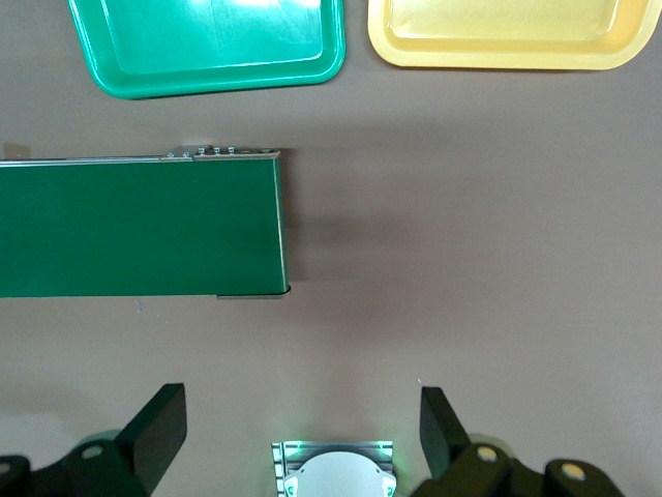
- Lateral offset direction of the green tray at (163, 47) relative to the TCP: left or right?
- Left.
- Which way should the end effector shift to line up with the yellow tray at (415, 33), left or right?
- Right.
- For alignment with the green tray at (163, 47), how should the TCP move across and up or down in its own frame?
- Left: 6.2 in / up: 9.3 in.
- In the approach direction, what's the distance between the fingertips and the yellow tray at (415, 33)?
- 10.1 in.
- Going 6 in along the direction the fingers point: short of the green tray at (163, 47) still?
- Yes.
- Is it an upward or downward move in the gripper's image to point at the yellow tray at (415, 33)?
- Up.
